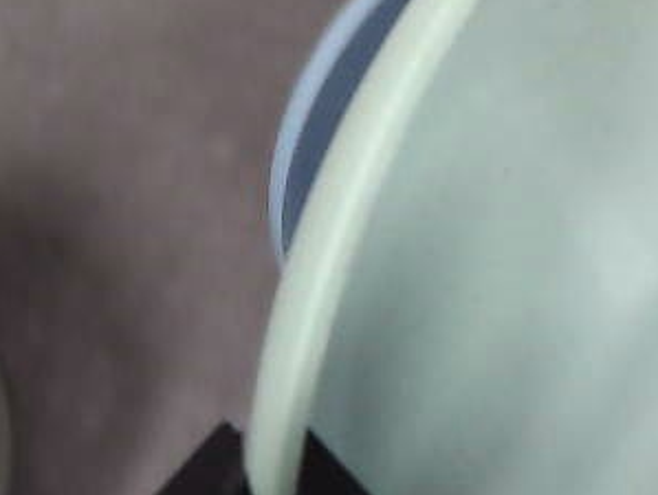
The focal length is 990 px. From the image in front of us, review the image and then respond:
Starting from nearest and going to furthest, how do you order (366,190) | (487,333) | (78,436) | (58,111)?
(366,190) → (487,333) → (78,436) → (58,111)

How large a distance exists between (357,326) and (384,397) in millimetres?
14

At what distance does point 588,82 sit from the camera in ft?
0.494

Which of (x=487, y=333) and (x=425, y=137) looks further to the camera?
(x=487, y=333)

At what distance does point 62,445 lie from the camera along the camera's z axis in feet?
1.556

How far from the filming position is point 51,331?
0.505m

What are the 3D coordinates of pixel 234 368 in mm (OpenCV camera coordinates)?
(-47, 60, 489)

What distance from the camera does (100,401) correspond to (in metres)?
0.485

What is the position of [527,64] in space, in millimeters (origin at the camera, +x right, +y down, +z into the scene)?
(28, -26, 141)

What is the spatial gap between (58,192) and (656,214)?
431 millimetres

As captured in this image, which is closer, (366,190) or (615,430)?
(366,190)

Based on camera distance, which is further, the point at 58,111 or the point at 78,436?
the point at 58,111

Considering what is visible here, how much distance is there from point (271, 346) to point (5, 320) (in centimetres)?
44.1

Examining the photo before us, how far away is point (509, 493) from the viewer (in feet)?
0.542

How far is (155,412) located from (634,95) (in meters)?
0.363

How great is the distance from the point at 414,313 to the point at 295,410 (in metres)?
0.044

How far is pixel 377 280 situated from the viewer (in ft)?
0.437

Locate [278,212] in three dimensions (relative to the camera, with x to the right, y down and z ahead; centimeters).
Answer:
(-1.9, -1.3, 36.7)

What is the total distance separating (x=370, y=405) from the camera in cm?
13.8

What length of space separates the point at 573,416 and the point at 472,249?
0.142ft

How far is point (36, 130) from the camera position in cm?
57.2

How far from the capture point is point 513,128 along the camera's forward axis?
145 mm

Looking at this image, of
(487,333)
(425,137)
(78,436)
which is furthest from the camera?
(78,436)
